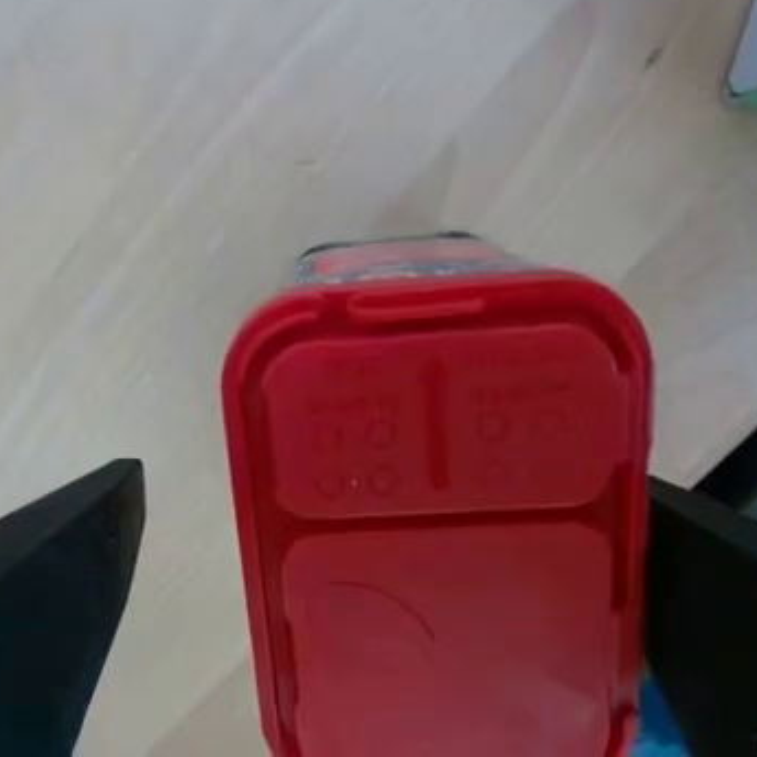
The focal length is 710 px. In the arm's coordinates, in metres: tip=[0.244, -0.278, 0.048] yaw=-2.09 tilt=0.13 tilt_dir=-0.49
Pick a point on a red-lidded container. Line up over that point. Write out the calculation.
Red-lidded container: at (437, 525)
Where the gripper would land: (366, 492)
Error right in the picture: about 0.005 m
Error up in the picture: about 0.007 m, ignoring height (the point only appears below the landing spot because of the viewpoint)
Picture right, in the arm's axes = (cos(yaw), sin(yaw)) = (cos(-2.09), sin(-2.09)) = (-0.496, -0.868)
Picture up, in the arm's axes = (-sin(yaw), cos(yaw)) = (0.868, -0.496)
Move = error right * picture right + error up * picture up = 0.005 * (-0.496, -0.868) + 0.007 * (0.868, -0.496) = (0.004, -0.008) m
Goal = tip + move = (0.244, -0.278) + (0.004, -0.008) = (0.248, -0.286) m
Length of the move = sqrt(0.004^2 + (-0.008)^2) = 0.009 m
Lined up to begin with (within 0.02 m)? 0.009 < 0.02, so yes
